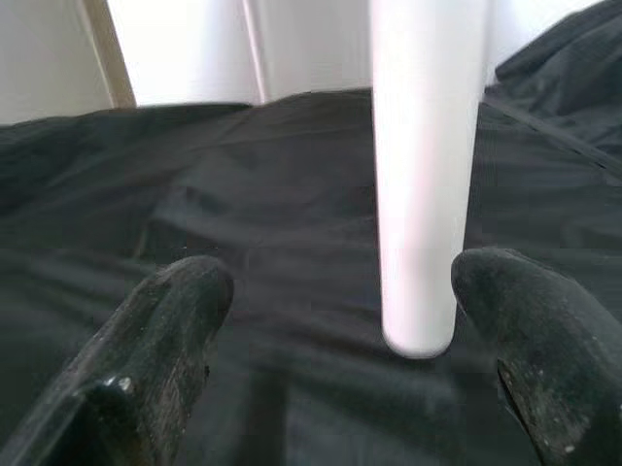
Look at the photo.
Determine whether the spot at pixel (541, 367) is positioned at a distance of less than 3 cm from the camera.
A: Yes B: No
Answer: B: No
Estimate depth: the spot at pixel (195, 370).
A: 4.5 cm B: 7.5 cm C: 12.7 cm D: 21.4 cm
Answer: B: 7.5 cm
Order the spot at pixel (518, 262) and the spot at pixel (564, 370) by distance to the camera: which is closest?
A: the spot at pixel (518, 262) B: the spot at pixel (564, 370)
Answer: B: the spot at pixel (564, 370)
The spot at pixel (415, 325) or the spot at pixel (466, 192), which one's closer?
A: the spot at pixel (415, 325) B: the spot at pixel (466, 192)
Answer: B: the spot at pixel (466, 192)
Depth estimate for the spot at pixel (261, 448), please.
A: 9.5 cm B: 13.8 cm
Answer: B: 13.8 cm
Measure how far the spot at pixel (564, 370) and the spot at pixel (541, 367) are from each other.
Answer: 0.5 cm
